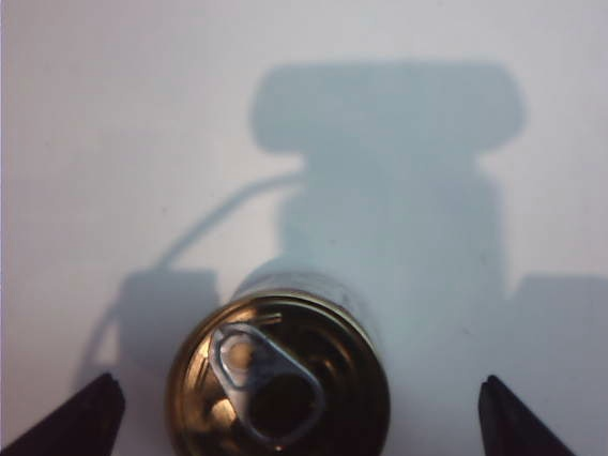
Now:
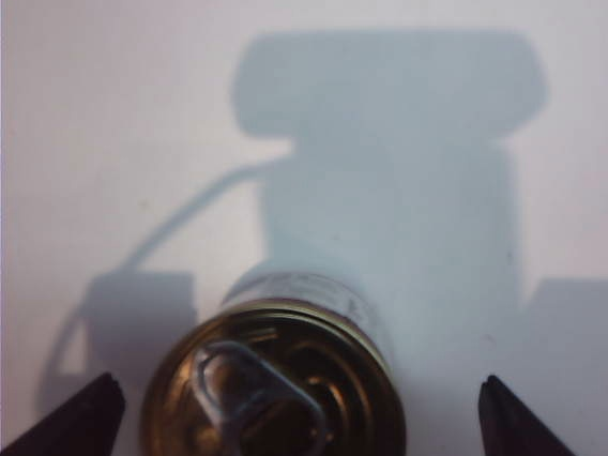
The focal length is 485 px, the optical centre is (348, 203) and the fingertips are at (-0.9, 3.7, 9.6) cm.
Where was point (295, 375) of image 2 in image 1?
[296, 353]
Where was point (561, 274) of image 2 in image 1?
[540, 272]
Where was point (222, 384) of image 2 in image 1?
[235, 360]
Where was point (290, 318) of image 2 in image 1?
[293, 305]
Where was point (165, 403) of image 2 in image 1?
[186, 377]
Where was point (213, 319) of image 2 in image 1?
[228, 305]
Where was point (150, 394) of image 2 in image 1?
[174, 369]
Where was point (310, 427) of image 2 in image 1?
[310, 398]
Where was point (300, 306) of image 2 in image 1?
[301, 294]
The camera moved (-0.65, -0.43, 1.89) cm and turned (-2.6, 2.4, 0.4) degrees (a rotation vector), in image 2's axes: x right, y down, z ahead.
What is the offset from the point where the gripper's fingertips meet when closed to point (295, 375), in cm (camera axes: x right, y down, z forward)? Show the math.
Same point in image 1: (296, 353)
Lens distortion: small
With the camera's turn undone = (296, 353) rotated by (2.6, -2.4, -0.4) degrees = (277, 330)
Disparity in y = 330 - 375 = -45 px
Pixels from centre = 330 - 203 = 127 px
Depth = (focal length * move down - pixels from centre * move ahead) / disparity = (485 * (-0.43) - 127 * 1.89) / (-45) = (-208.55 - 240.03) / (-45) = -448.58 / (-45) = 10.0 cm
Right of the camera = (x - centre x) * depth / focal length = (295 - 348) * 10.0 / 485 = -1.1 cm
Down from the camera = (y - centre y) * depth / focal length = (375 - 203) * 10.0 / 485 = 3.5 cm
From the fingertips = (right, down, depth) - fingertips = (-1.1, 3.5, 10.0) - (-0.9, 3.7, 9.6) = (-0.2, -0.2, 0.4) cm
If I closed now, would that point be between the fingertips? yes
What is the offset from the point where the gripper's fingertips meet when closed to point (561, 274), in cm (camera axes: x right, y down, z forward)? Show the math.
Same point in image 1: (540, 272)
Lens distortion: small
With the camera's turn undone = (540, 272) rotated by (2.6, -2.4, -0.4) degrees = (516, 248)
Disparity in x = 516 - 561 = -45 px
Pixels from centre = 516 - 348 = 168 px
Depth = (focal length * move right - pixels from centre * move ahead) / disparity = (485 * (-0.65) - 168 * 1.89) / (-45) = (-315.25 - 317.52) / (-45) = -632.77 / (-45) = 14.1 cm
Right of the camera = (x - centre x) * depth / focal length = (561 - 348) * 14.1 / 485 = 6.2 cm
Down from the camera = (y - centre y) * depth / focal length = (274 - 203) * 14.1 / 485 = 2.1 cm
From the fingertips = (right, down, depth) - fingertips = (6.2, 2.1, 14.1) - (-0.9, 3.7, 9.6) = (7.1, -1.6, 4.5) cm
If I closed now, would that point be between the fingertips? no
